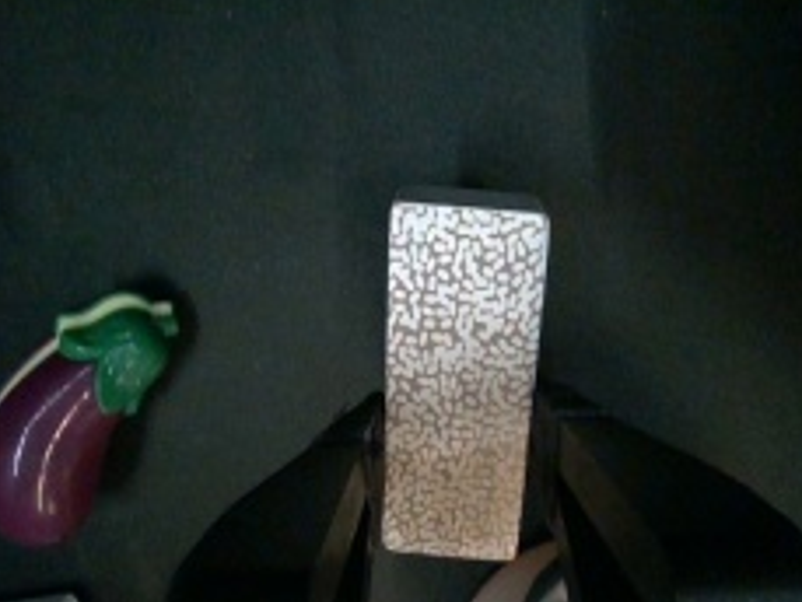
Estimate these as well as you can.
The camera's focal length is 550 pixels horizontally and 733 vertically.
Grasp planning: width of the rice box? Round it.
Edge to edge, the rice box spans 4 centimetres.
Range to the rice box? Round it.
The image puts the rice box at a depth of 13 centimetres.
